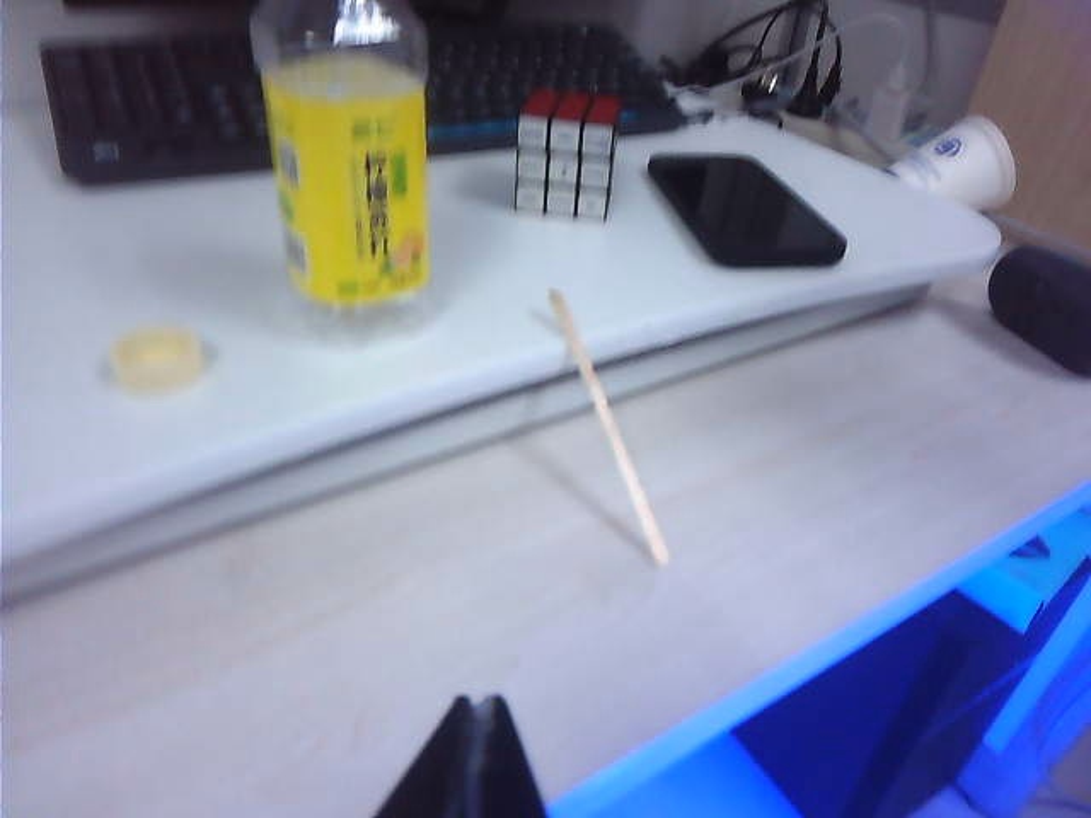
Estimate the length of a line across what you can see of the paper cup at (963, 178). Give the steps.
Real size ≈ 6.5 cm
Edges: (936, 136), (982, 208)
Size in the image = sqrt((982 - 936)^2 + (208 - 136)^2) = 85 px
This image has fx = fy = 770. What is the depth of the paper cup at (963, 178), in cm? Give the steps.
Depth = focal length * real size / size in the image = 770 * 6.5 / 85 = 58.9 cm
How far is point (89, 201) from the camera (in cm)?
44.2
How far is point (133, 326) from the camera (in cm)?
34.5
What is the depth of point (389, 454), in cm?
34.8
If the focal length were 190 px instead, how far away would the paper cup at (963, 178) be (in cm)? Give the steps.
Depth = focal length * real size / size in the image = 190 * 6.5 / 85 = 14.5 cm
